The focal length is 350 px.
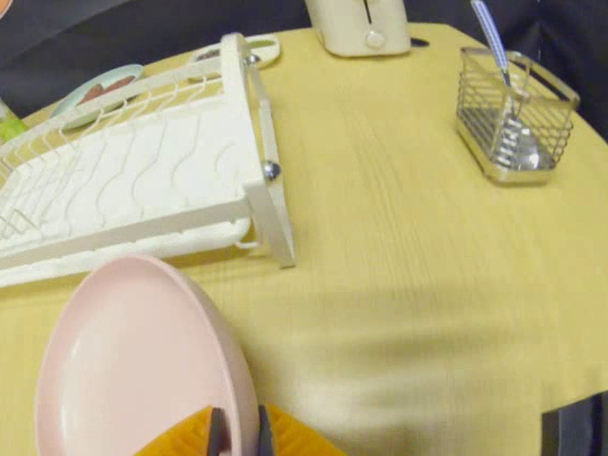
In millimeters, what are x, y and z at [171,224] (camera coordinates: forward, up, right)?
(193, 3, -76)

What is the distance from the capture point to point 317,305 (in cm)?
21.3

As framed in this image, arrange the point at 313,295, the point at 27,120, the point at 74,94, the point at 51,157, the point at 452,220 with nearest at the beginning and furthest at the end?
1. the point at 313,295
2. the point at 452,220
3. the point at 51,157
4. the point at 74,94
5. the point at 27,120

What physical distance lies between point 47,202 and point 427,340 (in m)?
0.41

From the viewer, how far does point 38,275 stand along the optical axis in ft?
0.76

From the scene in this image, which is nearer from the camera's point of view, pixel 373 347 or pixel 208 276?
pixel 373 347

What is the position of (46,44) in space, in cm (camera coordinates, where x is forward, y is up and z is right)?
(53.7, 54.7, -56.0)

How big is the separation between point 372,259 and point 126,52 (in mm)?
780

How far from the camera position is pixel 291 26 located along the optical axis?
664mm

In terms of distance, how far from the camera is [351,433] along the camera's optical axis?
0.508ft

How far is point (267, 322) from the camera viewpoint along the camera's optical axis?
0.21 metres

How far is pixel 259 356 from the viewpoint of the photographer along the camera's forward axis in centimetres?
19.3

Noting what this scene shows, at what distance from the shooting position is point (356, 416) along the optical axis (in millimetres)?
162

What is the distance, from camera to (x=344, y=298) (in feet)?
0.71

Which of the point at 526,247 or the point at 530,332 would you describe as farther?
the point at 526,247

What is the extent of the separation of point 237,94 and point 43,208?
0.30m
